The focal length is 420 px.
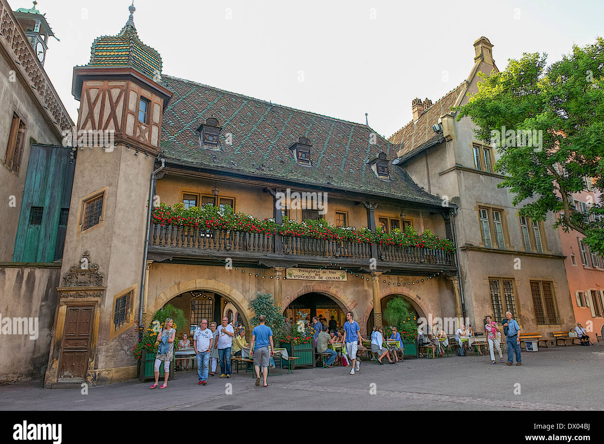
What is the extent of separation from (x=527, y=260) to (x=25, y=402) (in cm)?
2120

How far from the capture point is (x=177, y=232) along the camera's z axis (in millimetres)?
13705

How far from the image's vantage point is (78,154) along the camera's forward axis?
42.1 feet

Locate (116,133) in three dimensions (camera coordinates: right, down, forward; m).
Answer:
(-5.65, -2.68, 12.91)

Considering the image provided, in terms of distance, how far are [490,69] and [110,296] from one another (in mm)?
22443

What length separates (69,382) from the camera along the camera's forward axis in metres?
10.7

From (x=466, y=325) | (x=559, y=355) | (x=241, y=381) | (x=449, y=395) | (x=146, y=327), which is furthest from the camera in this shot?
(x=466, y=325)

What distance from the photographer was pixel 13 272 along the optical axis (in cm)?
1194

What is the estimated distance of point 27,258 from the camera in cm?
1349

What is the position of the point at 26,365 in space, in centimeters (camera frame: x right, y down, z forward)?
(-747, 388, 1143)

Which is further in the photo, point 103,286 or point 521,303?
point 521,303

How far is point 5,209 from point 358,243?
40.0ft

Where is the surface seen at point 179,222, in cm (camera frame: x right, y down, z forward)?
(-396, 3, 1368)

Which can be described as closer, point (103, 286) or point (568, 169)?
point (103, 286)

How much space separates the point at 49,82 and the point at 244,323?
12.1m

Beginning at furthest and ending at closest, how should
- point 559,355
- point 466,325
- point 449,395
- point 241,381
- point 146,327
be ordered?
point 466,325
point 559,355
point 146,327
point 241,381
point 449,395

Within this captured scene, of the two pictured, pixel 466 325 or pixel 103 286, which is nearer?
pixel 103 286

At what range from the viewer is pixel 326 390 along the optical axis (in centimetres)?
869

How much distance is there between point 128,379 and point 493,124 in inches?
639

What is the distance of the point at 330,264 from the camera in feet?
53.0

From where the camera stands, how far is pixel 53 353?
11.1 meters

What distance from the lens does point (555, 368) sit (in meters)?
11.6
